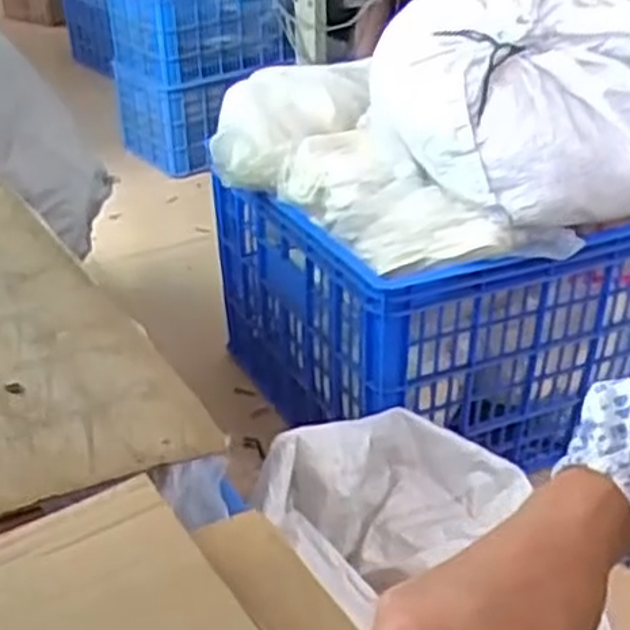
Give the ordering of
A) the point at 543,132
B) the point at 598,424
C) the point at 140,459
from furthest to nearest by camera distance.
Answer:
the point at 543,132 → the point at 140,459 → the point at 598,424

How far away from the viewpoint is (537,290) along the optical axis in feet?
4.95

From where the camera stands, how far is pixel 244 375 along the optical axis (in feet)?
6.53

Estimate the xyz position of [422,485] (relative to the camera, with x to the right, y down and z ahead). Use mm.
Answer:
(168, 270, 1449)

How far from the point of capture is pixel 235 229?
185.9 cm

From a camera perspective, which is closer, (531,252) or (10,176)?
(10,176)

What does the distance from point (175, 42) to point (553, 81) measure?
1542mm

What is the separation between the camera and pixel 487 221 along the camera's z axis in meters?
1.40

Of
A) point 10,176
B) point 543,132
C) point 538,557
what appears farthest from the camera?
point 543,132

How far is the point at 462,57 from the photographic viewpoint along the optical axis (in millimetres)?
1410

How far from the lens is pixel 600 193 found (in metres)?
1.43

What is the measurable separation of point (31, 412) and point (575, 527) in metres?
0.49

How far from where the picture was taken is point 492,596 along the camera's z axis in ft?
1.06

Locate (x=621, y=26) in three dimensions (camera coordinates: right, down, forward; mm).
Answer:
(482, -454, 1476)

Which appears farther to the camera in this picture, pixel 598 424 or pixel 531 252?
pixel 531 252

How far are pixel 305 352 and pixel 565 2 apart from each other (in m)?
0.73

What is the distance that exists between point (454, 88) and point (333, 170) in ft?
0.78

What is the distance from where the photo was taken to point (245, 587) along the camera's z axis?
582 mm

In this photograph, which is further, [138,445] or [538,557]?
[138,445]

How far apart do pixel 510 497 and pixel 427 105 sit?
0.62 m

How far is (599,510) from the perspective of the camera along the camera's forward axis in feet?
1.11

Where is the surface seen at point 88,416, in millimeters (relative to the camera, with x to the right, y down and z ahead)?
(-178, 80, 719)

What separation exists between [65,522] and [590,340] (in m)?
1.21
